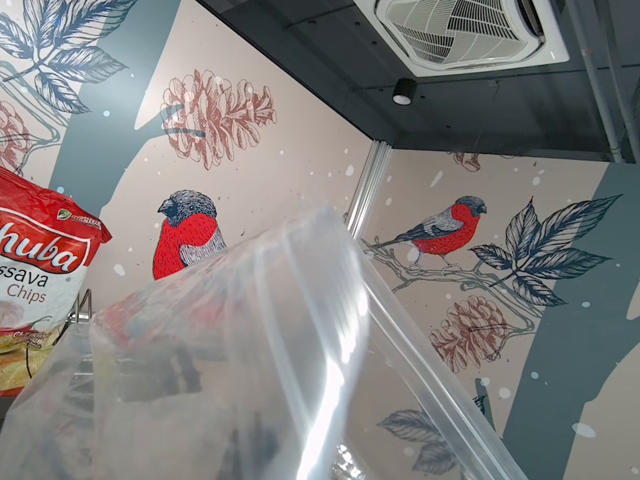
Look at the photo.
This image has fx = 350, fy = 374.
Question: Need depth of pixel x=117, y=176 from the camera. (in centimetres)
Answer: Around 54.4 centimeters.

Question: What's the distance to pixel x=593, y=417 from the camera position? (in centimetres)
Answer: Around 64.0 centimeters.

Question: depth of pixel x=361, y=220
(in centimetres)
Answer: Around 97.9 centimeters.

